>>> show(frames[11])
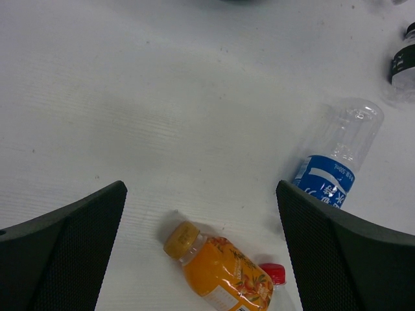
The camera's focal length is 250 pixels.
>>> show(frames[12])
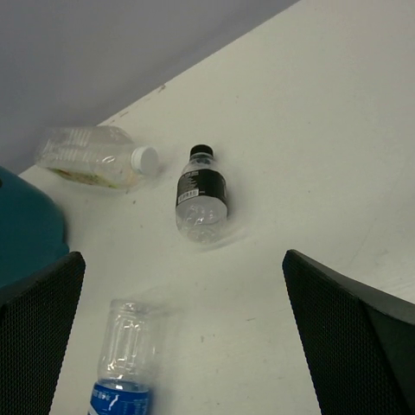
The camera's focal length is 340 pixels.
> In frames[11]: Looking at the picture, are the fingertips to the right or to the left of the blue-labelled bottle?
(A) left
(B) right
A
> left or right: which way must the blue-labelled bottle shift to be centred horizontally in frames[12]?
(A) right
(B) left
A
